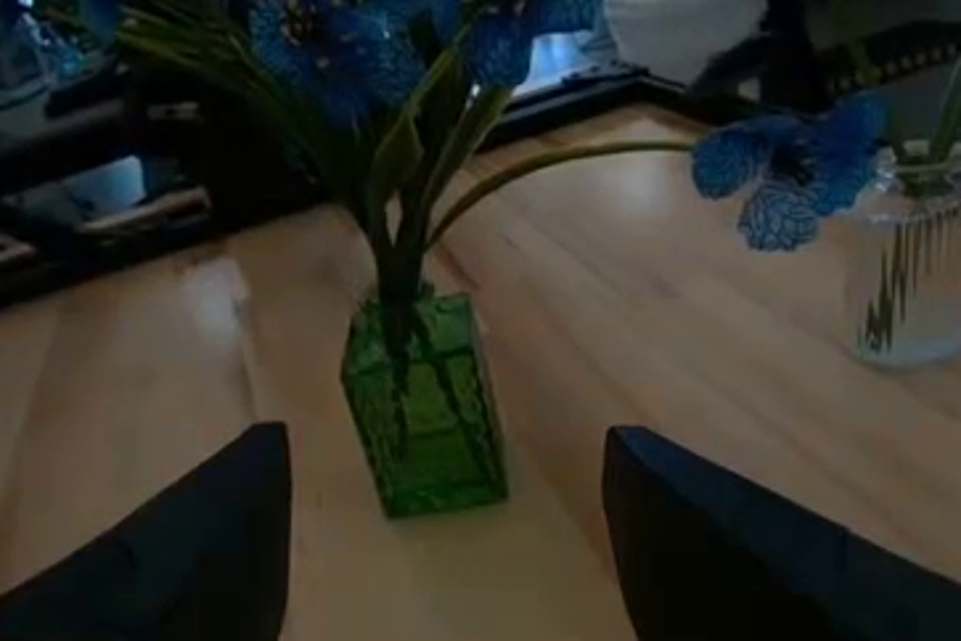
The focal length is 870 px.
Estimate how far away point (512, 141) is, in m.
0.762
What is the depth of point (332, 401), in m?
0.445
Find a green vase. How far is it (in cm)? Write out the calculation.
Position in the image: (424, 409)
Edge pixels: (352, 417), (487, 390)
Apparent span = sqrt((487 - 352)^2 + (417 - 390)^2) = 138 px
True span: about 5.2 cm
Distance from the camera = focal length * true span / apparent span = 870 * 5.2 / 138 = 32.8 cm
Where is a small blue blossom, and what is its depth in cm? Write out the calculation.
Position in the image: (787, 152)
Edge pixels: (782, 118), (811, 239)
Apparent span = sqrt((811 - 782)^2 + (239 - 118)^2) = 124 px
True span: about 2.6 cm
Distance from the camera = focal length * true span / apparent span = 870 * 2.6 / 124 = 18.2 cm
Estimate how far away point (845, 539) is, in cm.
7.5
